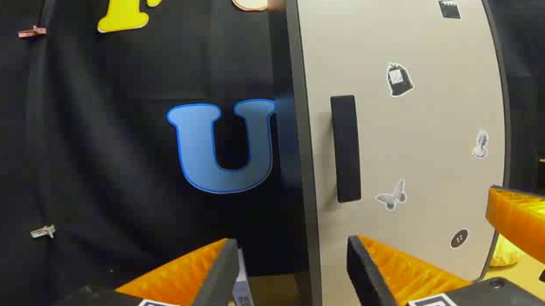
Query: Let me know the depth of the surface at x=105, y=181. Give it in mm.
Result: 756 mm
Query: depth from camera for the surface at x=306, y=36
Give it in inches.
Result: 12.9 in
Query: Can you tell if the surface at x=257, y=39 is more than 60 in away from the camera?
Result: no
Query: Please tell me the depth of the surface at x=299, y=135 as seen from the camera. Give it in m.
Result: 0.349 m
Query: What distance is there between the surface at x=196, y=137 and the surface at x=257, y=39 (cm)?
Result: 38.3 cm
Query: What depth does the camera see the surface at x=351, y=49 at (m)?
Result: 0.333 m
